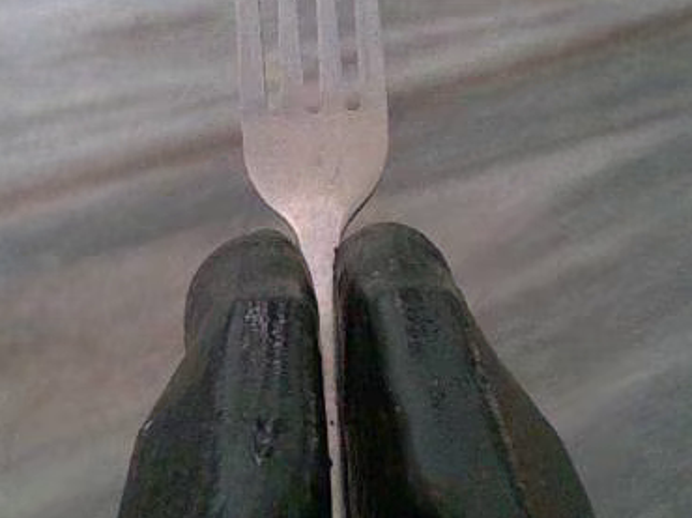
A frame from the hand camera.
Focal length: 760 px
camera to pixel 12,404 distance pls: In this image, the depth of pixel 12,404 is roughly 12.7cm.
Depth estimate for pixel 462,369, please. Pixel 462,369 has a depth from the camera of 6.9cm.
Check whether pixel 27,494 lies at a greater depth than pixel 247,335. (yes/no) yes
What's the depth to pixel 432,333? In camera coordinates, pixel 432,333 has a depth of 7.2cm.
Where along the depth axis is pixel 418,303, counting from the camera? In camera coordinates, pixel 418,303 has a depth of 7.6cm.
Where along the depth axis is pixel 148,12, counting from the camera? The image puts pixel 148,12 at a depth of 23.8cm.
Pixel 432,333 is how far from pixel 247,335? Going straight from pixel 247,335 to pixel 432,333 covers 1.7cm.
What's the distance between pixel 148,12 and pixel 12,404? The distance separating pixel 148,12 and pixel 12,404 is roughly 15.3cm.
